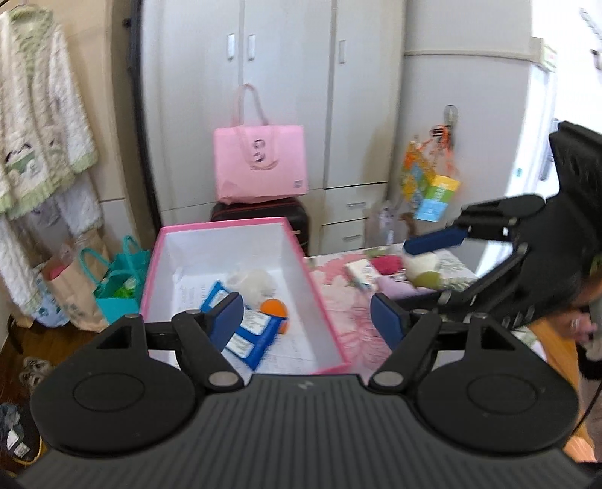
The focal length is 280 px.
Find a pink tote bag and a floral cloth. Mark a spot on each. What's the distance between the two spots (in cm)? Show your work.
Pink tote bag: pixel (260, 163), depth ≈ 94.1 cm
Floral cloth: pixel (345, 302), depth ≈ 45.2 cm
Offset in the image plane ≈ 41.5 cm
Depth offset = 94.1 − 45.2 = 48.9 cm
Distance = √(offset in the image plane² + depth offset²) = √(41.5² + 48.9²) = 64.1 cm
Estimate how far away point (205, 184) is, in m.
1.026
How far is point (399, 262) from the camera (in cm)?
48.9
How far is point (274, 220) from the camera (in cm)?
45.8
